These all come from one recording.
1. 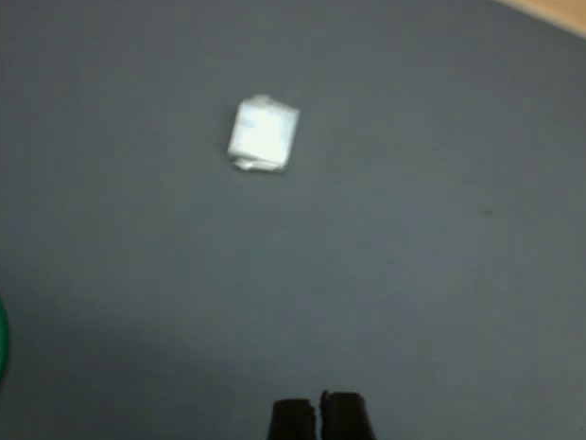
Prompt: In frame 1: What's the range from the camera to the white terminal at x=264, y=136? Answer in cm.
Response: 23.9

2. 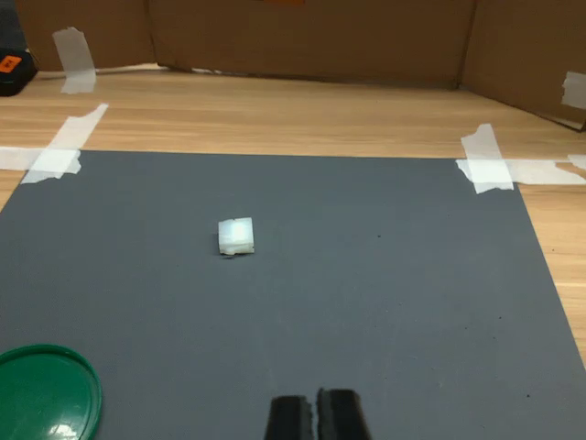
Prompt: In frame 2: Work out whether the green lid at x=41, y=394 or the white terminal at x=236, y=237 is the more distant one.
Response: white terminal

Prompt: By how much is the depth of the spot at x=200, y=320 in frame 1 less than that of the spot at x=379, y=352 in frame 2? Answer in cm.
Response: 9.4

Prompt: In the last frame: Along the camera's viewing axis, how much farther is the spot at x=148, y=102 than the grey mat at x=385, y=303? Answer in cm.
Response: 18.7

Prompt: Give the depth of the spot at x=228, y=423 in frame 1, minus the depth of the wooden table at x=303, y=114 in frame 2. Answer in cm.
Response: -29.3

